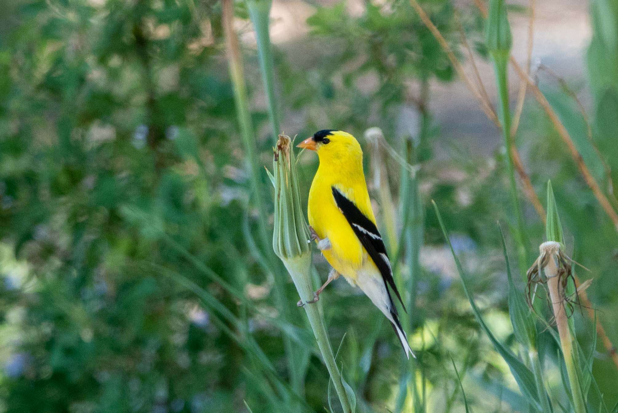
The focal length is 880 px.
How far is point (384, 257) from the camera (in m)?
0.487
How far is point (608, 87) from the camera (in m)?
0.593
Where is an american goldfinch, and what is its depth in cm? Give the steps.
Location: (350, 224)
Endpoints: (318, 131), (409, 357)
Apparent size = sqrt((409 - 318)**2 + (357 - 131)**2) = 244 px
Actual size ~ 13.2 cm
Depth = focal length * actual size / apparent size = 880 * 13.2 / 244 = 47.6 cm
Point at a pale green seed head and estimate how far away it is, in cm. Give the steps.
Location: (288, 204)
Endpoints: (282, 134), (291, 258)
Apparent size = sqrt((291 - 282)**2 + (258 - 134)**2) = 124 px
Actual size ~ 5.4 cm
Depth = focal length * actual size / apparent size = 880 * 5.4 / 124 = 38.3 cm
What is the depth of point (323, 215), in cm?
46.5
